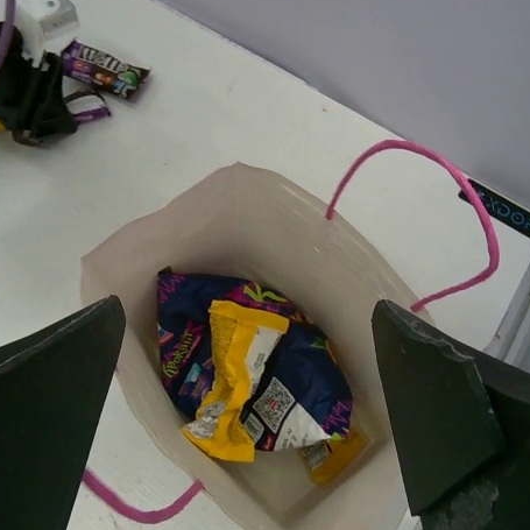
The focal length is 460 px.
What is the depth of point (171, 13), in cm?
67.9
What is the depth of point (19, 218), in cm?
55.3
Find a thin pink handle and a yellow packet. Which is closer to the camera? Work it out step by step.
Thin pink handle: at (101, 496), depth ≈ 44.1 cm
Yellow packet: at (247, 334), depth ≈ 36.1 cm
Depths: 36.1 < 44.1
Closer to the camera: yellow packet
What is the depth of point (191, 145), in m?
0.596
